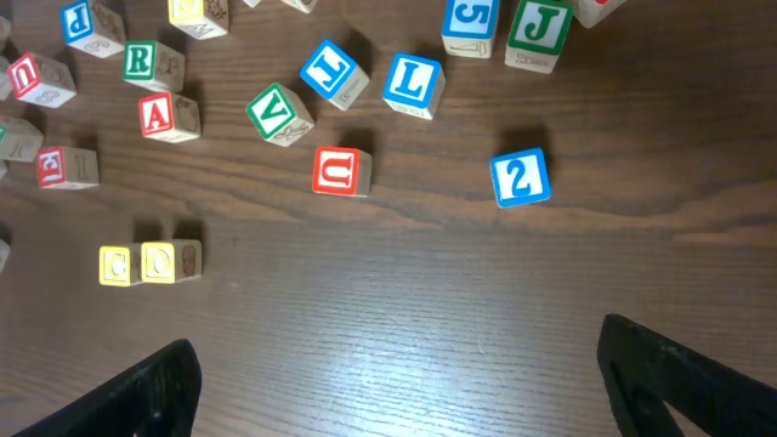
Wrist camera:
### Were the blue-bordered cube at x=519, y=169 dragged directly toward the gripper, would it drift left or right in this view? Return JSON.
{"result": "left"}

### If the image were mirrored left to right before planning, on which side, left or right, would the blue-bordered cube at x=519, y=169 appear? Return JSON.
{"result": "left"}

